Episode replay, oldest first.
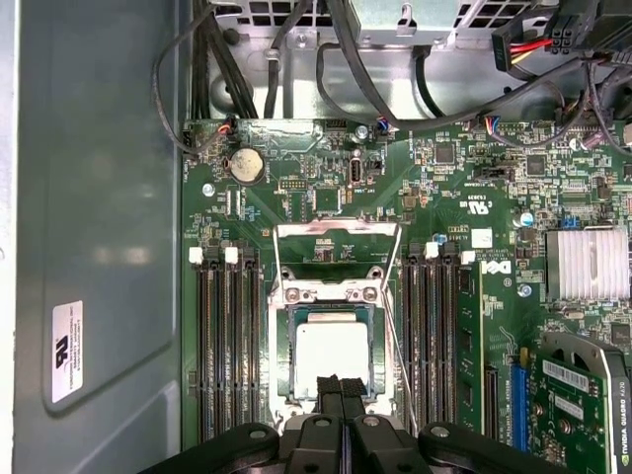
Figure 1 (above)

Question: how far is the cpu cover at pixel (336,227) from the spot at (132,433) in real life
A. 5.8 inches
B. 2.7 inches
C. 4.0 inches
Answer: A. 5.8 inches

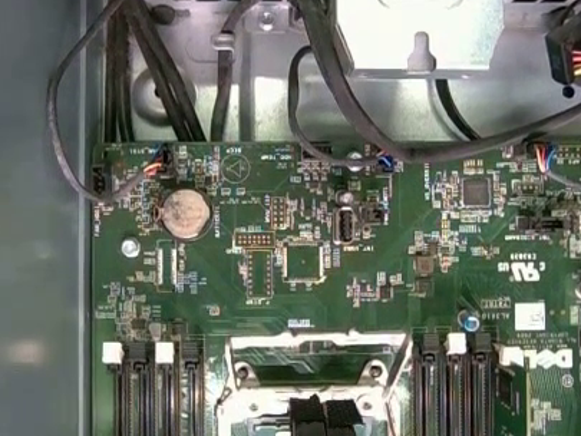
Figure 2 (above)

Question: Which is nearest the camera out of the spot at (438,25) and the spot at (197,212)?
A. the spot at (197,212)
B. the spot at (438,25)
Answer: B. the spot at (438,25)

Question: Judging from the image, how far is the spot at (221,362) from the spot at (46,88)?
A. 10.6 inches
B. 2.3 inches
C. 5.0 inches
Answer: C. 5.0 inches

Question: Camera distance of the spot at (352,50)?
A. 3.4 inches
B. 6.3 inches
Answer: B. 6.3 inches

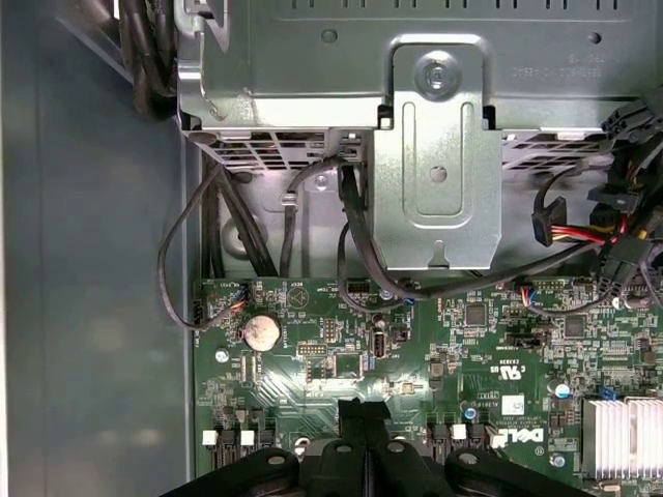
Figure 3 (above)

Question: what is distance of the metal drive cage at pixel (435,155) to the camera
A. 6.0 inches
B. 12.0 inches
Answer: A. 6.0 inches

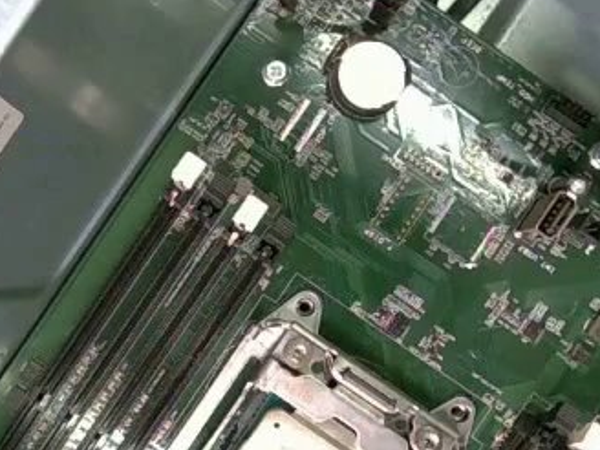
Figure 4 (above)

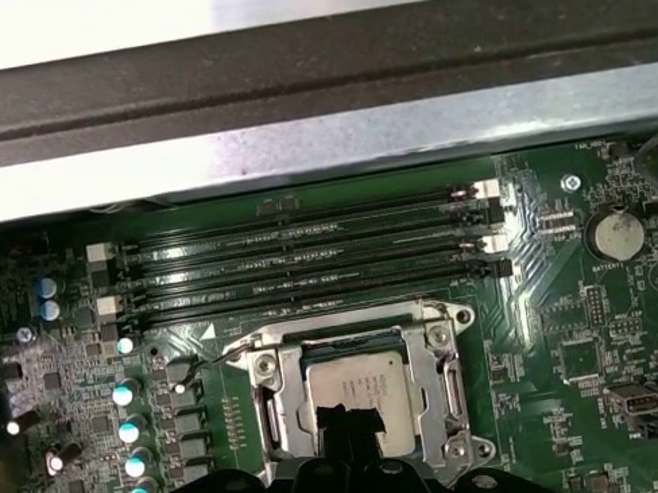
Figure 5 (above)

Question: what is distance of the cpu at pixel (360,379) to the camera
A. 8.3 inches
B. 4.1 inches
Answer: A. 8.3 inches

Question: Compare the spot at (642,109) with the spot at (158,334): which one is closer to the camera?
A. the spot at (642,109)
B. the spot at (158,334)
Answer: A. the spot at (642,109)

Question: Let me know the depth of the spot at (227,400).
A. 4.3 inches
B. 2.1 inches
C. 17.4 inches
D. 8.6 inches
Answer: D. 8.6 inches

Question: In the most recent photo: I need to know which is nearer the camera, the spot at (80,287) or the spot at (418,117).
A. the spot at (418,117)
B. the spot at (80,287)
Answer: A. the spot at (418,117)

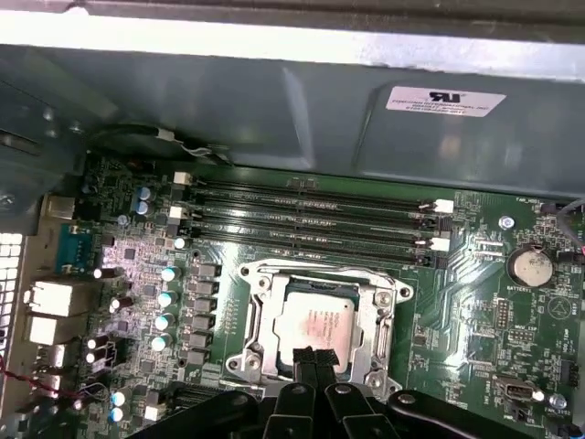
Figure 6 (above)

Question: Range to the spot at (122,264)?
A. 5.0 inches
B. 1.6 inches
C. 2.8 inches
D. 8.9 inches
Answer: D. 8.9 inches

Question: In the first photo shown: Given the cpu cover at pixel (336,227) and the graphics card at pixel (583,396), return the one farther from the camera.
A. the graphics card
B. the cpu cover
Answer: B. the cpu cover

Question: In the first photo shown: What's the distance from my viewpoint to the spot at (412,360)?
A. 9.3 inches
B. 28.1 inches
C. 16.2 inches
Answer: A. 9.3 inches

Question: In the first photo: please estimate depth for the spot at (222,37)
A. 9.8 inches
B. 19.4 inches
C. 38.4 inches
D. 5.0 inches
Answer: A. 9.8 inches

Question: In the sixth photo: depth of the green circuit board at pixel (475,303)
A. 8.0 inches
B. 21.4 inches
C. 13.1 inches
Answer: A. 8.0 inches

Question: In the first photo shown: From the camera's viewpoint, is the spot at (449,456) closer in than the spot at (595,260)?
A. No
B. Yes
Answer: B. Yes

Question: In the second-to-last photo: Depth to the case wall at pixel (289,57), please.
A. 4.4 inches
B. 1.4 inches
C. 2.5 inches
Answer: C. 2.5 inches

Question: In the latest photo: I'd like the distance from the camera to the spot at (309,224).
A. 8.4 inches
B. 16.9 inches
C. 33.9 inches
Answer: A. 8.4 inches

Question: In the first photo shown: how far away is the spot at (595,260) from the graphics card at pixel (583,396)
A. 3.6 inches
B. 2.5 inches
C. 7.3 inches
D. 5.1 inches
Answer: A. 3.6 inches

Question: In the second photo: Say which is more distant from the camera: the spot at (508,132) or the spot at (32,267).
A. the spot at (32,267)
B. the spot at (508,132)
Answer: B. the spot at (508,132)

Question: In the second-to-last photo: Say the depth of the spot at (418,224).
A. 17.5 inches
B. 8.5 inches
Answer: B. 8.5 inches

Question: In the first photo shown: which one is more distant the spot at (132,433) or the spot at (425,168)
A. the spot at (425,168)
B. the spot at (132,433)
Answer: A. the spot at (425,168)

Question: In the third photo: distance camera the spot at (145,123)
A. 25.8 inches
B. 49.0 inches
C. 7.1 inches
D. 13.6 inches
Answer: C. 7.1 inches

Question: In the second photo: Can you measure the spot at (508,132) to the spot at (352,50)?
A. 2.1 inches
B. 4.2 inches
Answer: B. 4.2 inches

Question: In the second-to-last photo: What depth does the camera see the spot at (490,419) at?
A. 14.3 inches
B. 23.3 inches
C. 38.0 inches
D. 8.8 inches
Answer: D. 8.8 inches

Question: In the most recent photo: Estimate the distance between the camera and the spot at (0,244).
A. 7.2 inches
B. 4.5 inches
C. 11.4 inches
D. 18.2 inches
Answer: A. 7.2 inches

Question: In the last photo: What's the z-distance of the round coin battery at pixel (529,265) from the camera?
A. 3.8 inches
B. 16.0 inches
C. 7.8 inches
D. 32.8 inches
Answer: C. 7.8 inches

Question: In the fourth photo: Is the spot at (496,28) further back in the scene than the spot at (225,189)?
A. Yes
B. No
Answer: A. Yes

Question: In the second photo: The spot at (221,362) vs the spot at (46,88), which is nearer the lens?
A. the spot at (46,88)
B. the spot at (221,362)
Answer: A. the spot at (46,88)

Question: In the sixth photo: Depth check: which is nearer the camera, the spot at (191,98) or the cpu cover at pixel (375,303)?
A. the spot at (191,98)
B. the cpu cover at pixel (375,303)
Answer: A. the spot at (191,98)

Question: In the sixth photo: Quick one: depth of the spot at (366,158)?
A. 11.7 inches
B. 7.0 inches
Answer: B. 7.0 inches

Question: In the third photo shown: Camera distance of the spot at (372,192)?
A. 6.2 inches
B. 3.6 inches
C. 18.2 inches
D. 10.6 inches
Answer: A. 6.2 inches

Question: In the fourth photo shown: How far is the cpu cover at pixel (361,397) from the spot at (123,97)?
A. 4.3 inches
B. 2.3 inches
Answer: A. 4.3 inches

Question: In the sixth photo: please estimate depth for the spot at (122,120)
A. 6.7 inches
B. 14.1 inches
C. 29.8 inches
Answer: A. 6.7 inches

